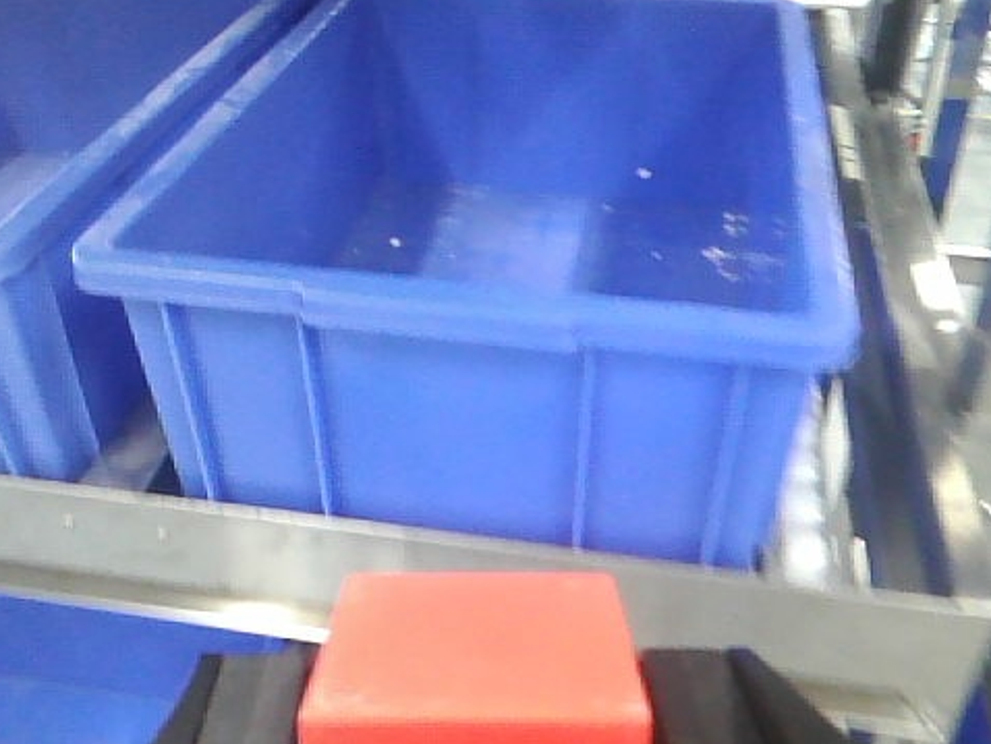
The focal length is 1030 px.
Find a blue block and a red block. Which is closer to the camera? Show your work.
Blue block: at (494, 266), depth ~ 78.3 cm
Red block: at (475, 722), depth ~ 9.2 cm
Compare the depths: 9.2 < 78.3
Closer to the camera: red block
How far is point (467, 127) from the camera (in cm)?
84.5
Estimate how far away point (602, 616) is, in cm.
10.8
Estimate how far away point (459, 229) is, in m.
0.830
